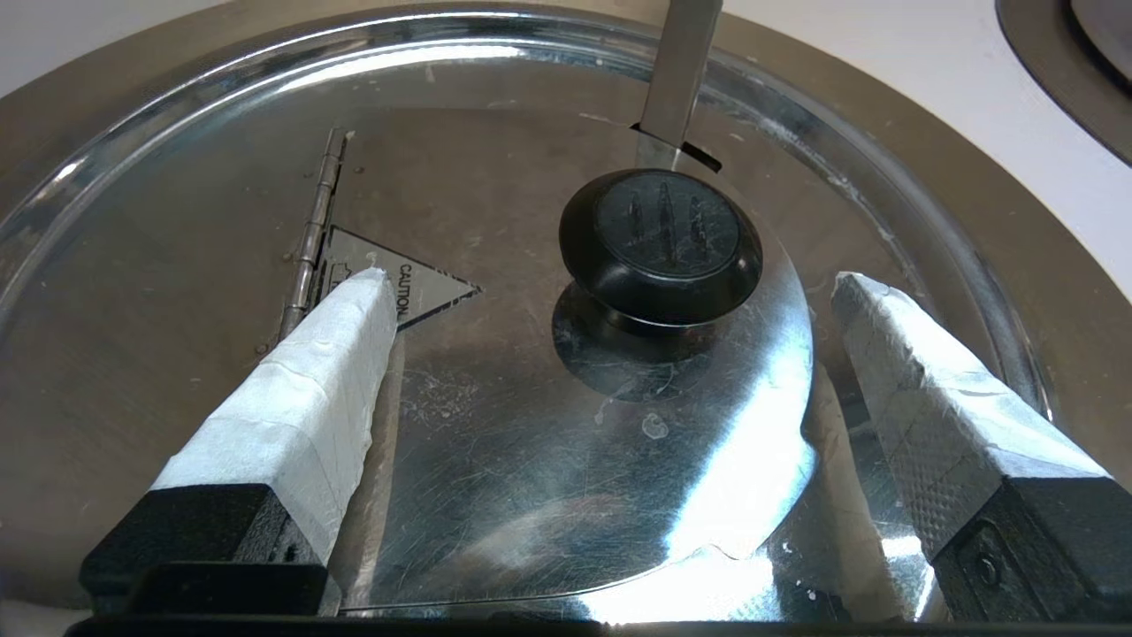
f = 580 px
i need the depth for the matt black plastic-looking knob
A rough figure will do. 13cm.
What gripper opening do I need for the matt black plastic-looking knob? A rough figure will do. 5cm.
